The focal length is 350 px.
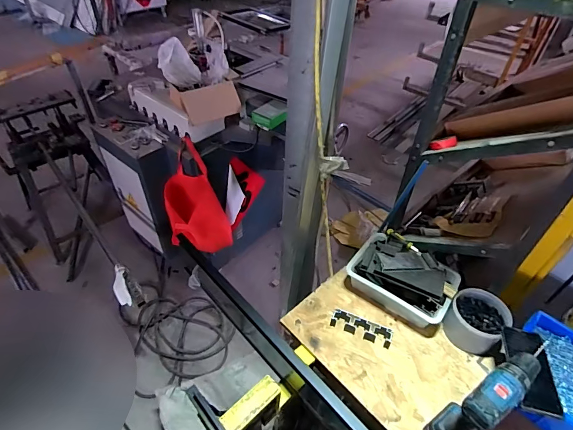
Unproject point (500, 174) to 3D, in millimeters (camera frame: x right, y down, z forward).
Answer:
(682, -128, 1108)

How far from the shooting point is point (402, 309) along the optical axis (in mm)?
813

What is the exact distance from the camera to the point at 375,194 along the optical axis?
2624 mm

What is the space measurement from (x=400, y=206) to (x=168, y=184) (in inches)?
36.94

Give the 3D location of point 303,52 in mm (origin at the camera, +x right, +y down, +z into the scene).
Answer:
(31, -294, 632)

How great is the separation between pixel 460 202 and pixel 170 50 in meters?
1.143

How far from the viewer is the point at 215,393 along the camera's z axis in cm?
129.4

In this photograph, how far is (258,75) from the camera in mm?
1550

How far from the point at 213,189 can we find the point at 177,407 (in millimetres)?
859

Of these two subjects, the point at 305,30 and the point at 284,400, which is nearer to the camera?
the point at 305,30

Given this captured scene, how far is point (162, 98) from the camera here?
1.405 meters

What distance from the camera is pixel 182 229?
140.1 cm

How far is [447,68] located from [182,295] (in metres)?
1.743

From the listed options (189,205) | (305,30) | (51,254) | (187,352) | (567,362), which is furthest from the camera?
(51,254)

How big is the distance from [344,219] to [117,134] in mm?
1472

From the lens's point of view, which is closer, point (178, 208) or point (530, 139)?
point (530, 139)

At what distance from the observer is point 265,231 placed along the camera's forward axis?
6.968 ft

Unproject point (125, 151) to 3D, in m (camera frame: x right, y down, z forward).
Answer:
(-0.643, -0.255, 1.392)

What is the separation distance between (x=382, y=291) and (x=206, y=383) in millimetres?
865

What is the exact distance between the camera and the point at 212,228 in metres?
1.479

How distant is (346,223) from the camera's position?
2.373m

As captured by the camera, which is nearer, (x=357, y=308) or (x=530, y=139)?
(x=530, y=139)

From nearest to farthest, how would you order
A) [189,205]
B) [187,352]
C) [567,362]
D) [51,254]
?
[567,362]
[189,205]
[187,352]
[51,254]
